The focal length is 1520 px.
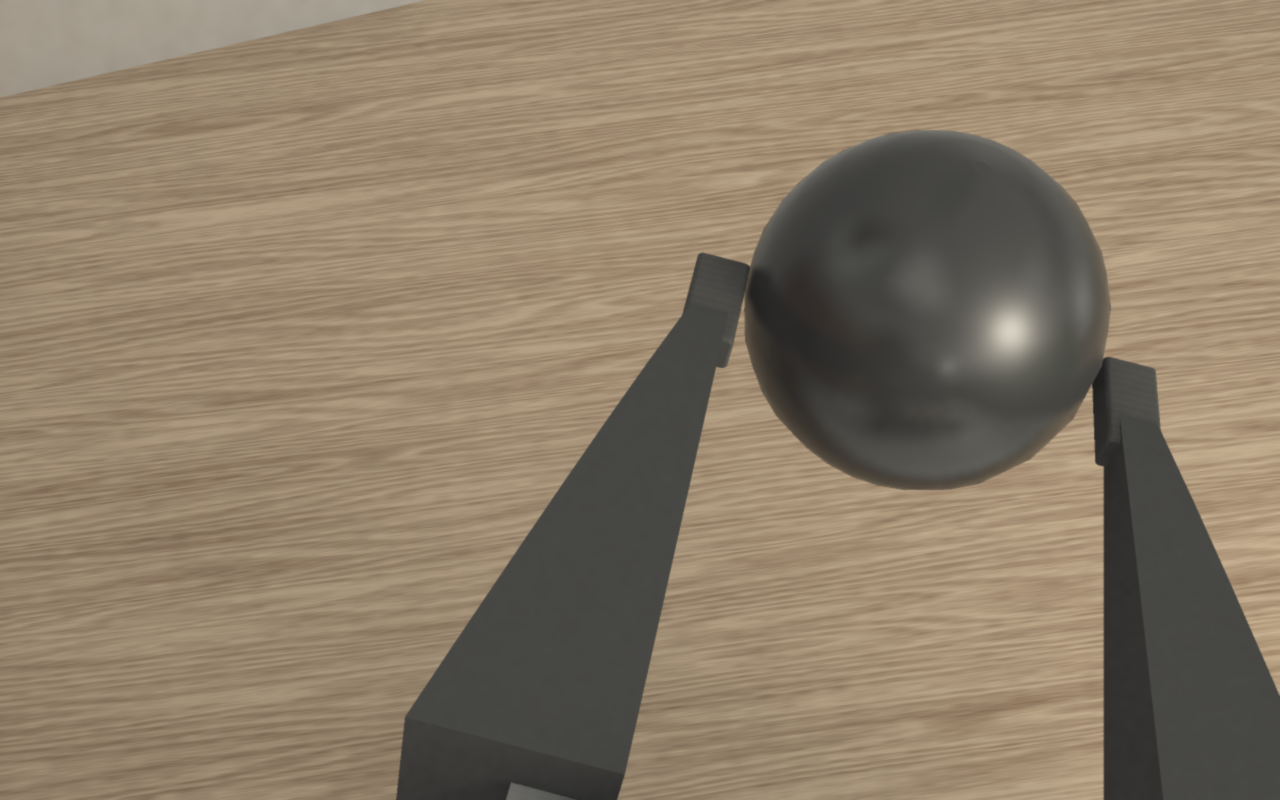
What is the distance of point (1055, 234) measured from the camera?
0.257 m

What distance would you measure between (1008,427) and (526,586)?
0.095 meters

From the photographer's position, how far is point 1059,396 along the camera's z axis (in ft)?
0.857

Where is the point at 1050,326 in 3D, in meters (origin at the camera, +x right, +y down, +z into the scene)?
(0.069, -0.012, 0.254)

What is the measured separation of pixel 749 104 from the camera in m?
2.458

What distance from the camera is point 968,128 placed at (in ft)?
7.787

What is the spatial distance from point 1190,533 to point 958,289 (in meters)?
0.054

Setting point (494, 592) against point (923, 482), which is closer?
point (494, 592)

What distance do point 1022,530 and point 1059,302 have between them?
163.7 centimetres

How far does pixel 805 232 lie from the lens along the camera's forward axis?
0.864 ft

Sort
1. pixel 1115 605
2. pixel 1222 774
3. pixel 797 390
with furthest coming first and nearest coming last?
pixel 797 390, pixel 1115 605, pixel 1222 774

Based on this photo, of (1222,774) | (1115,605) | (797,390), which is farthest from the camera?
(797,390)

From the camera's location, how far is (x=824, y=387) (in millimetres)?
261

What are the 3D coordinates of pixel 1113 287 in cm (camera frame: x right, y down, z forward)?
(65.7, -15.6, 210.8)

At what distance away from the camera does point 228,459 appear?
2012 millimetres

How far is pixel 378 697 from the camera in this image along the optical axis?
5.713 ft

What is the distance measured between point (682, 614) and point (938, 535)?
0.328 meters

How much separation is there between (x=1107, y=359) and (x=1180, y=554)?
48 mm

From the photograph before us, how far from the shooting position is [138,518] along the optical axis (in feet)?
6.408

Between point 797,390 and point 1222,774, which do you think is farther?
point 797,390

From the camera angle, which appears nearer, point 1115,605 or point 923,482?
point 1115,605

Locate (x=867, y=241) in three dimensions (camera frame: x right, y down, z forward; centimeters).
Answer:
(3.8, -2.7, 25.5)

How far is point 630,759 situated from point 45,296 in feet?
3.923
